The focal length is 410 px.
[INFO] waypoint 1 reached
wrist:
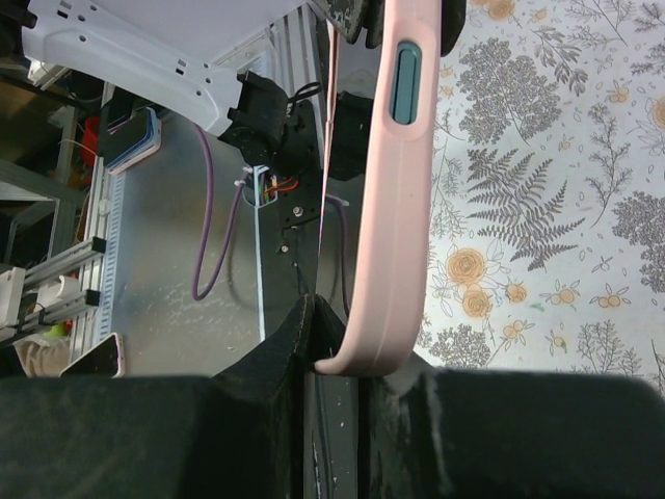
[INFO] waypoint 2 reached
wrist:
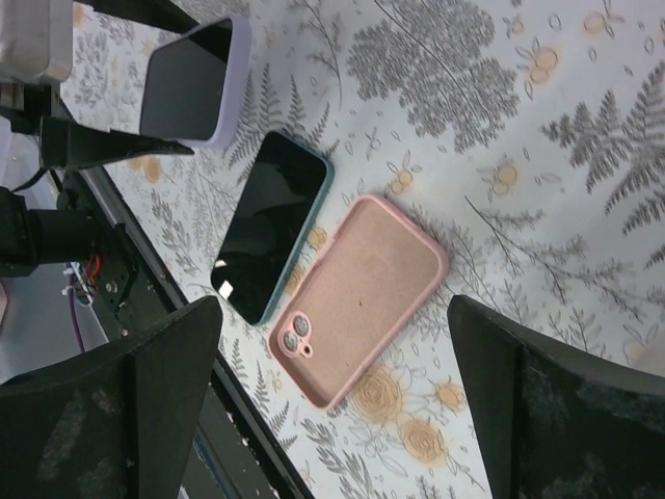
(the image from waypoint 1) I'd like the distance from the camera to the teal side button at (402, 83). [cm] 7.3 centimeters.
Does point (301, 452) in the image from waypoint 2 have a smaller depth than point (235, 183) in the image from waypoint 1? Yes.
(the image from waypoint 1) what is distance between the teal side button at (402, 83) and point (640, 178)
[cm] 40.3 centimeters.
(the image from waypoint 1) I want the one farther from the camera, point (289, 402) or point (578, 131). Point (578, 131).
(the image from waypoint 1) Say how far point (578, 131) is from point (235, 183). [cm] 46.9 centimeters.
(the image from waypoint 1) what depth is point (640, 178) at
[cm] 37.1 centimeters.
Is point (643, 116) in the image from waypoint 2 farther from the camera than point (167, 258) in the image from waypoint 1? No.
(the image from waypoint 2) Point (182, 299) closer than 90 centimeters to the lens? Yes.
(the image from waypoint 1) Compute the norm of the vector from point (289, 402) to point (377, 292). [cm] 2.4 centimeters.
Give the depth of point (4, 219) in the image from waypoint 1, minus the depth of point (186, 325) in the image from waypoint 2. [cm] 216.4 centimeters.
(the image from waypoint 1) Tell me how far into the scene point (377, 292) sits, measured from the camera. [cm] 6.4 centimeters.
